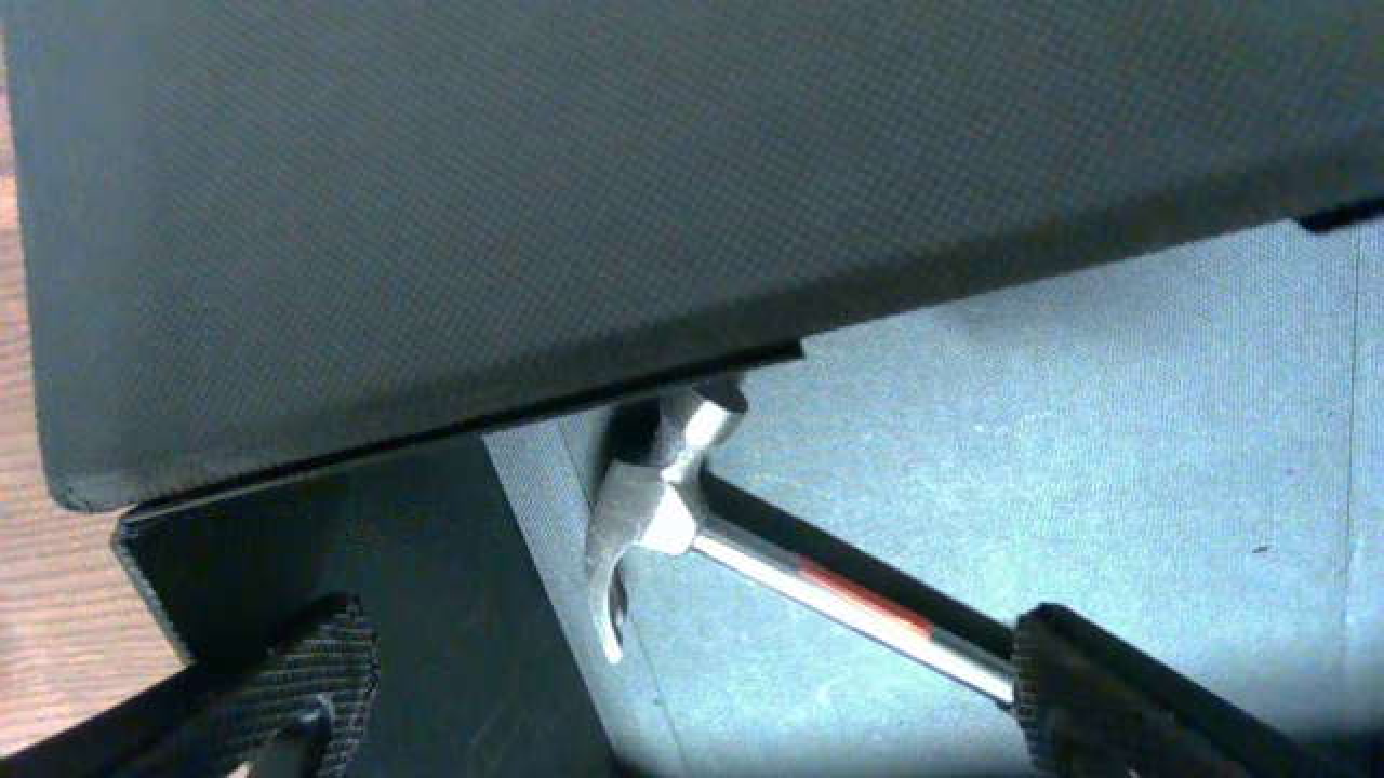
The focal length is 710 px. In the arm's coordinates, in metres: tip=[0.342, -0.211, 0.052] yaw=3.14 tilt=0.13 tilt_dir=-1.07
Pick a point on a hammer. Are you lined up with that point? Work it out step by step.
Hammer: pixel (651, 515)
Where the gripper would land: (710, 460)
Error right in the image ≈ -0.012 m
Error up in the image ≈ -0.013 m
Image right, in the arm's axes = (cos(yaw), sin(yaw)) = (cos(3.14), sin(3.14)) = (-1.000, 0.002)
Image up, in the arm's axes = (-sin(yaw), cos(yaw)) = (-0.002, -1.000)
Move = error right × image right + error up × image up = -0.012 × (-1.000, 0.002) + (-0.013) × (-0.002, -1.000) = (0.012, 0.013) m
Goal = tip + move = (0.342, -0.211) + (0.012, 0.013) = (0.354, -0.198) m
Length of the move = √(0.012² + 0.013²) = 0.018 m
Lined up (within 0.02 m)? 0.018 < 0.02, so yes
